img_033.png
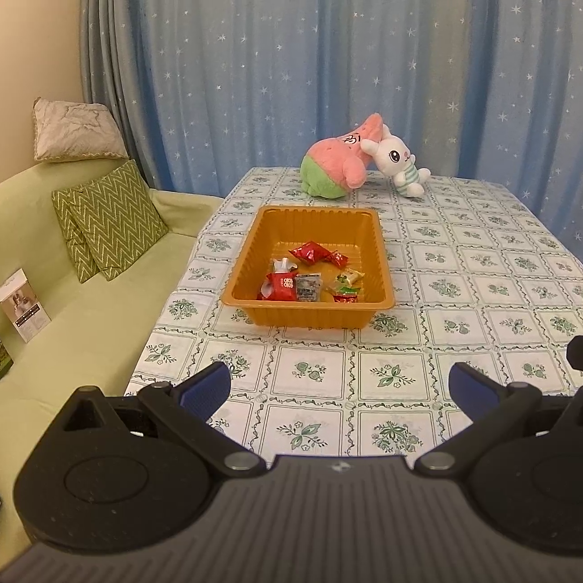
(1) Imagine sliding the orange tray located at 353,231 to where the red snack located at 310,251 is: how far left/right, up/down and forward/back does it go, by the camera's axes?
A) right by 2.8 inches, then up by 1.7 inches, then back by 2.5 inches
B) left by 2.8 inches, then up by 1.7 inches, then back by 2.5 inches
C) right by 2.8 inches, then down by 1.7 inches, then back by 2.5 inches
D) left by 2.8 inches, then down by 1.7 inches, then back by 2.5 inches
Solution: D)
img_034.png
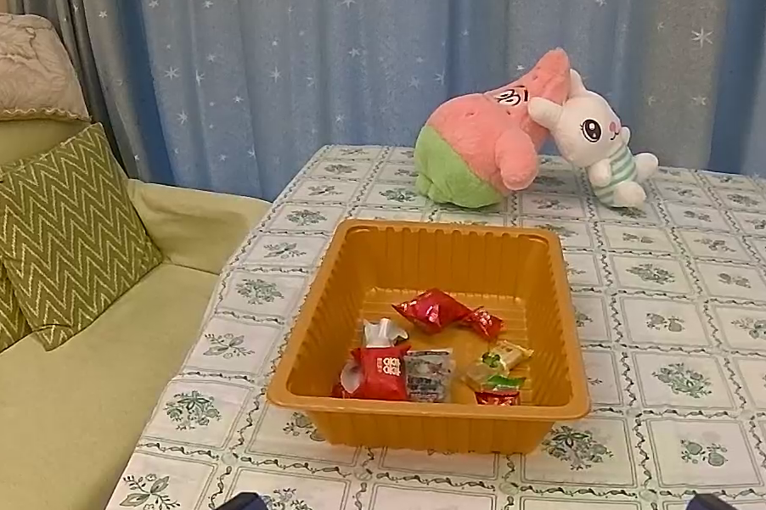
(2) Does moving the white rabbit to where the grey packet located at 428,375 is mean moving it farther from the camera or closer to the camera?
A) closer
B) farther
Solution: A)
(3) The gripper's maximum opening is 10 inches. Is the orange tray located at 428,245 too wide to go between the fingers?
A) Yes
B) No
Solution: B)
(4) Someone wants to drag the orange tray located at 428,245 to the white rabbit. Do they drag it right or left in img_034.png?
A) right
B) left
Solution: A)
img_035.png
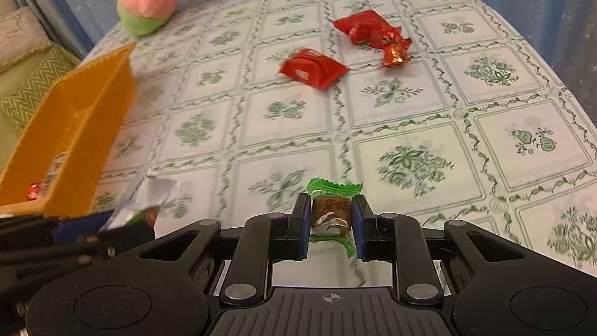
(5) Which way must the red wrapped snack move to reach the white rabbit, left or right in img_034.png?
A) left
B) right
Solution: B)
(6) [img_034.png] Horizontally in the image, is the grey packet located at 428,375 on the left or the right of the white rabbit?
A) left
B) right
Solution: A)
